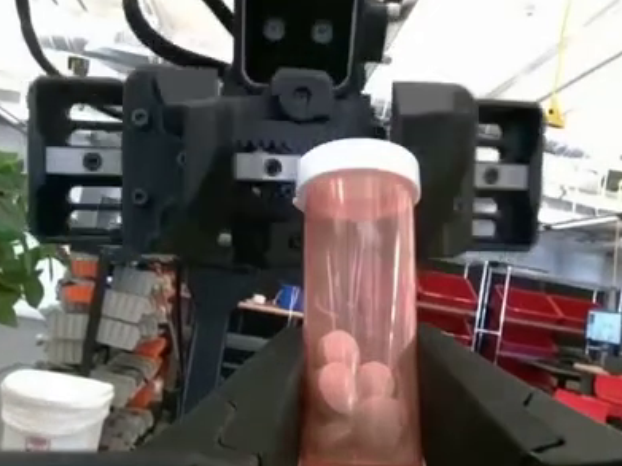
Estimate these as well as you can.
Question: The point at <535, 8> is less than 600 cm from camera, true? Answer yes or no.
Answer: Yes.

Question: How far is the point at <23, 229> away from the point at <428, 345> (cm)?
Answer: 43.4

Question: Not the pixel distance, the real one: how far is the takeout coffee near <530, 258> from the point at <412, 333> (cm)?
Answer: No takeout coffee in this image.

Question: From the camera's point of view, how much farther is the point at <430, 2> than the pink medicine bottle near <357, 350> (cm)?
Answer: 326.5

